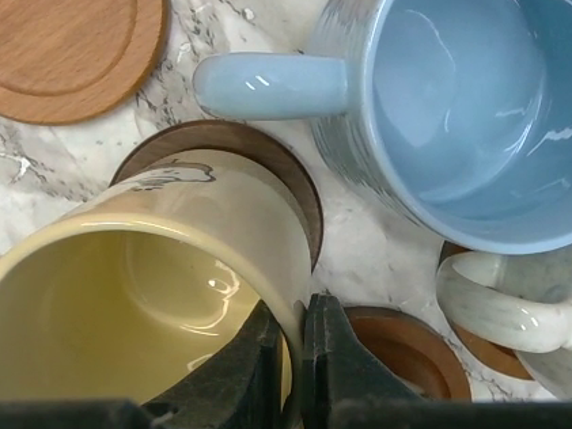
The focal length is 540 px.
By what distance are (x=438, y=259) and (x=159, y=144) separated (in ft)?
0.430

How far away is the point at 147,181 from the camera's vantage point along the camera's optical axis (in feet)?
0.500

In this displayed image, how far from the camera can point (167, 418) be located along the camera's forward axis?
0.067m

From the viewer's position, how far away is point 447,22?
21.0 cm

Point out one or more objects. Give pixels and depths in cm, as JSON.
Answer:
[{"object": "yellow cup", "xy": [118, 303], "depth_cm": 17.9}, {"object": "blue cup", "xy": [497, 60], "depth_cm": 21.2}, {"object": "dark brown coaster", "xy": [281, 159], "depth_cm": 21.9}]

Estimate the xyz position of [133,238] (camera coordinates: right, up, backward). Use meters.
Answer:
(-0.050, -0.008, -0.182)

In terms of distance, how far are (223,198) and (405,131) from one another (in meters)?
0.109

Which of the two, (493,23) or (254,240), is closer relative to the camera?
(254,240)

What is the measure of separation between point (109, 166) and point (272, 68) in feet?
0.355

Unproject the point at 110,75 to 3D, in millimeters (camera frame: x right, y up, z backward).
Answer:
(-65, 52, -207)

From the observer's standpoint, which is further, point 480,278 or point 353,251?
point 353,251

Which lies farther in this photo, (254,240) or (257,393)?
(254,240)

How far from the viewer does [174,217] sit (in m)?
0.120

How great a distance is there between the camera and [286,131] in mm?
222

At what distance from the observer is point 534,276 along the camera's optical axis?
183mm

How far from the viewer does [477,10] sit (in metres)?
0.205

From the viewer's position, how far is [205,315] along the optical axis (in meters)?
0.188
